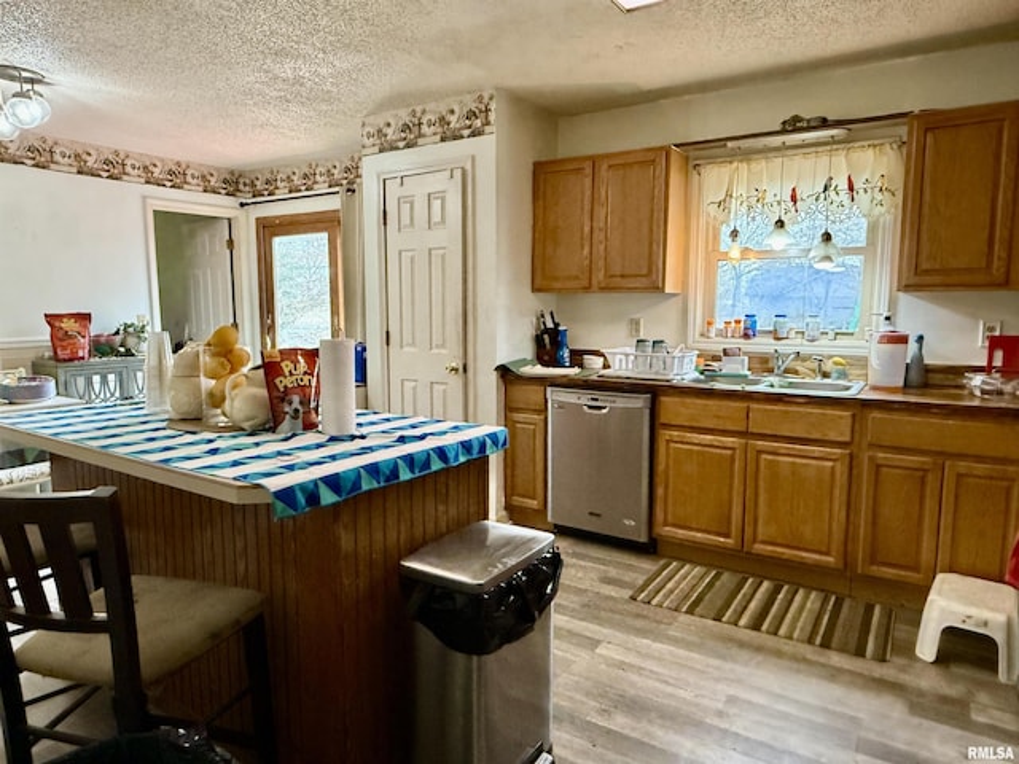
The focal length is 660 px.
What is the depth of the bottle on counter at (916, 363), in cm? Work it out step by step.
Edges: (917, 334), (915, 388)
Real span ≈ 25.8 cm
Span in pixels = sqrt((917 - 915)^2 + (388 - 334)^2) = 54 px
Depth = focal length * real span / span in pixels = 660 * 25.8 / 54 = 315.3 cm
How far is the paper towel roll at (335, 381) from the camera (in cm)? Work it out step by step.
Edges: (337, 338), (337, 436)
Real span ≈ 26.2 cm
Span in pixels = 436 - 338 = 98 px
Depth = focal length * real span / span in pixels = 660 * 26.2 / 98 = 176.4 cm
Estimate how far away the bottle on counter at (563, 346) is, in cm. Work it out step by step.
Edges: (561, 325), (563, 367)
Real span ≈ 25.6 cm
Span in pixels = sqrt((563 - 561)^2 + (367 - 325)^2) = 42 px
Depth = focal length * real span / span in pixels = 660 * 25.6 / 42 = 402.3 cm
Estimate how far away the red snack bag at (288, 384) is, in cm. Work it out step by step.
Edges: (303, 347), (303, 430)
Real span ≈ 22.6 cm
Span in pixels = 430 - 347 = 83 px
Depth = focal length * real span / span in pixels = 660 * 22.6 / 83 = 179.7 cm
